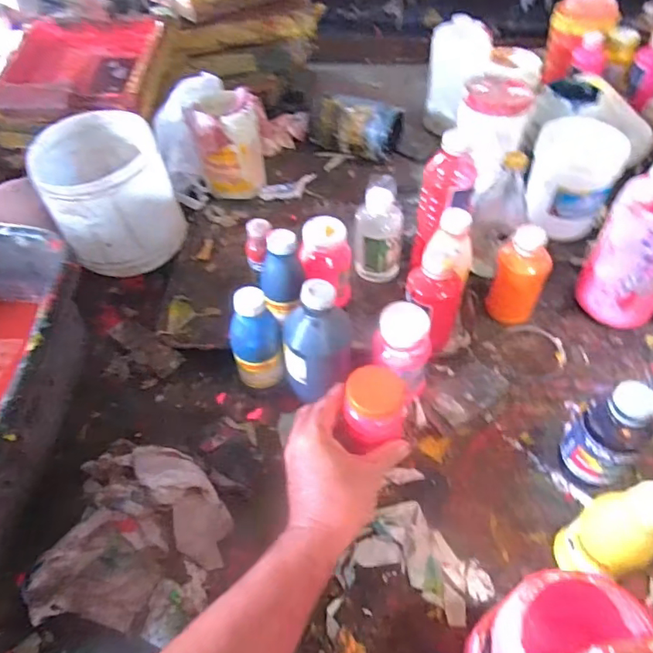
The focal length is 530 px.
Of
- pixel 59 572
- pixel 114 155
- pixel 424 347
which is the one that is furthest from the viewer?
pixel 114 155

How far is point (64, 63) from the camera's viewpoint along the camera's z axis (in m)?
0.88

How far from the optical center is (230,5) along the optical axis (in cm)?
89.3

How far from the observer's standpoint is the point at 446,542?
507mm

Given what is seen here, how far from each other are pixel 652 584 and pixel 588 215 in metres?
0.49

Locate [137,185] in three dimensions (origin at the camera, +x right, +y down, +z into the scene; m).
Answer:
(-0.245, -0.183, 0.682)

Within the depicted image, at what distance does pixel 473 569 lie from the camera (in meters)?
0.49

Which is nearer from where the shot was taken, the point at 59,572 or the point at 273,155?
the point at 59,572

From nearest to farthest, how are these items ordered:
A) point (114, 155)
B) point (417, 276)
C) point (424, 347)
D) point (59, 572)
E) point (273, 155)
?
point (59, 572) < point (424, 347) < point (417, 276) < point (114, 155) < point (273, 155)

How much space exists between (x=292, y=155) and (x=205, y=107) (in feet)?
0.71

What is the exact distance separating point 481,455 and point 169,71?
755mm

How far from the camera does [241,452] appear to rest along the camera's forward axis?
0.57 metres

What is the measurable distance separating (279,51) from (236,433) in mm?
774

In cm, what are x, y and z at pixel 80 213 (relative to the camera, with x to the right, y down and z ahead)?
(-30.4, -14.0, 65.0)

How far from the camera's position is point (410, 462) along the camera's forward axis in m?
0.56

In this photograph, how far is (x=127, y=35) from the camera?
89.6 centimetres

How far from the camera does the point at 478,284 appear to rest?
73.6 centimetres

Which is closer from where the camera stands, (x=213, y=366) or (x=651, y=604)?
(x=651, y=604)

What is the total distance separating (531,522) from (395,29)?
5.226 feet

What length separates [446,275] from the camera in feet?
1.94

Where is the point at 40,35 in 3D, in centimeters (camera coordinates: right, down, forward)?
(-48.1, -49.0, 88.4)

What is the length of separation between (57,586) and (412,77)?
1163 millimetres

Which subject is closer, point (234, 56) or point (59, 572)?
point (59, 572)
